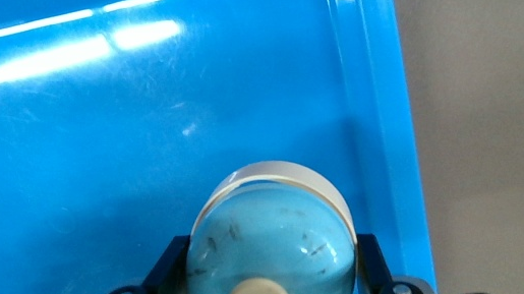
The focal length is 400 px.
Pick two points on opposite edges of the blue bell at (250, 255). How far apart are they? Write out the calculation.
Physical size ≈ 5.7 cm
Edge pixels: (187, 255), (357, 255)
Size in the image = 357 − 187 = 170 px
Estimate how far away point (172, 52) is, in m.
0.194
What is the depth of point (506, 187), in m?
0.203
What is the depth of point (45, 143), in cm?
21.2
